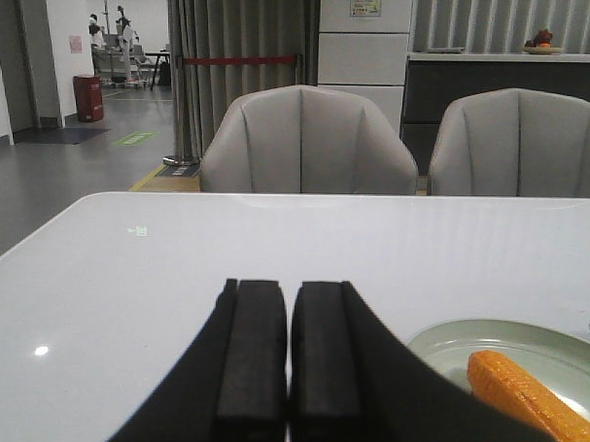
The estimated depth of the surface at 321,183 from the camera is 1152mm.
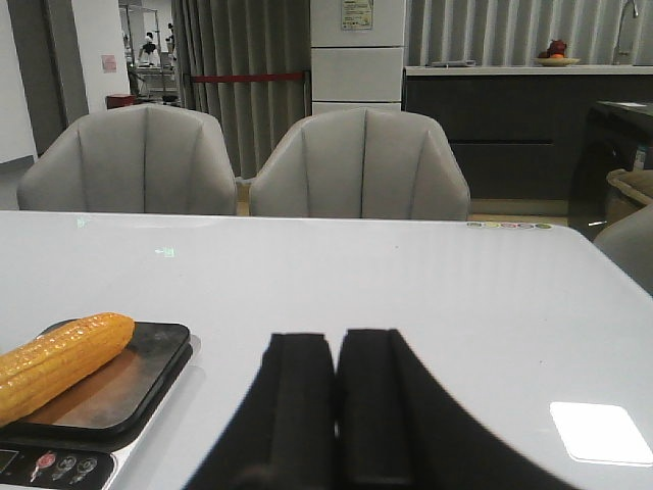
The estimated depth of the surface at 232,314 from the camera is 564mm.
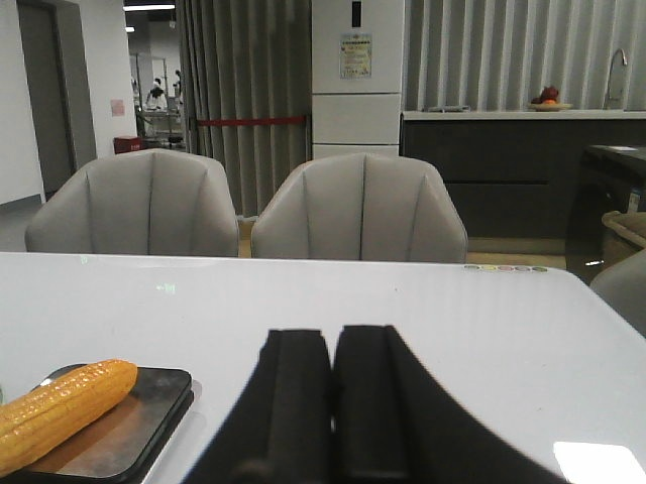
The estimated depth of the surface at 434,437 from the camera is 75mm.
